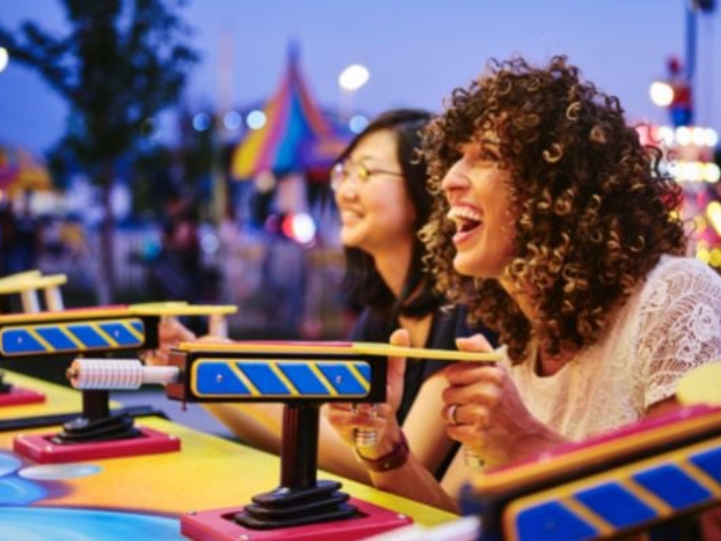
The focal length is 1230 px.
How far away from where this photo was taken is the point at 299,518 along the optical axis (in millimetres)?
1650

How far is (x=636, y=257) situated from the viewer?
2.10 metres

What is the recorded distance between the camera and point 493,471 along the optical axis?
1003mm

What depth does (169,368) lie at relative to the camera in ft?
5.65

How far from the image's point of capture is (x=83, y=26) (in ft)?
55.6

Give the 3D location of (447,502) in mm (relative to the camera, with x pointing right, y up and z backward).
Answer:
(154, -412, -2197)

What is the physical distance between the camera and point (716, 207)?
14.6m

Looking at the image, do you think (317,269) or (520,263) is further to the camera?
(317,269)

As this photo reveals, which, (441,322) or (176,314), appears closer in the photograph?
(176,314)

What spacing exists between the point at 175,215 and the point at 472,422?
12112 millimetres

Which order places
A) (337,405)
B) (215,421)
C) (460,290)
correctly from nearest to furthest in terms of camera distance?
(337,405)
(460,290)
(215,421)

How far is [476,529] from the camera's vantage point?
3.25 ft

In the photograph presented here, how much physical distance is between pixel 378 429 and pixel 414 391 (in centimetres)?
106

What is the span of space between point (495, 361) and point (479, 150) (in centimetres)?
66

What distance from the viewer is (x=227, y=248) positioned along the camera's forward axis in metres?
16.2

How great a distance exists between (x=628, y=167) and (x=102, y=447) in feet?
3.47

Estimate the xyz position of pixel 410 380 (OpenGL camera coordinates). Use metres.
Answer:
(0.12, -0.27, -2.99)

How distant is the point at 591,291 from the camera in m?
2.12

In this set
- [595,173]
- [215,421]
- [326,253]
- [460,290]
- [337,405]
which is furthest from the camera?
[326,253]

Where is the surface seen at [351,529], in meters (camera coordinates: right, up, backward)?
(-0.01, -0.35, -1.65)

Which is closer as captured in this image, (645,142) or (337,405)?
(337,405)

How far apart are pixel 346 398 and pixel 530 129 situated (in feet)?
2.47

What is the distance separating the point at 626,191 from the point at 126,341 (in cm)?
93
